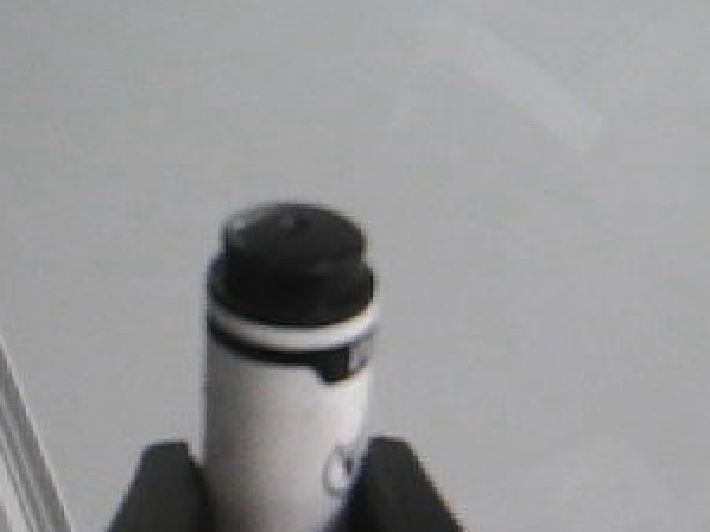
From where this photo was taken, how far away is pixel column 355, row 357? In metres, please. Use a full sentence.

The camera sees pixel column 355, row 357 at a depth of 0.094 metres.

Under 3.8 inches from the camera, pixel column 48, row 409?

no

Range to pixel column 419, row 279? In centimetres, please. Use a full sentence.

The estimated depth of pixel column 419, row 279 from the camera is 20.5 centimetres.

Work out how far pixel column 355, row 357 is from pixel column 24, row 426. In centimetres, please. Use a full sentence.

Going straight from pixel column 355, row 357 to pixel column 24, row 426 covers 16.3 centimetres.

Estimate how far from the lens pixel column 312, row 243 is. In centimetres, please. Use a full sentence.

Pixel column 312, row 243 lies at roughly 9.1 centimetres from the camera.

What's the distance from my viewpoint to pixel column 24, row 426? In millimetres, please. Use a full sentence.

Looking through the camera, pixel column 24, row 426 is about 240 millimetres away.

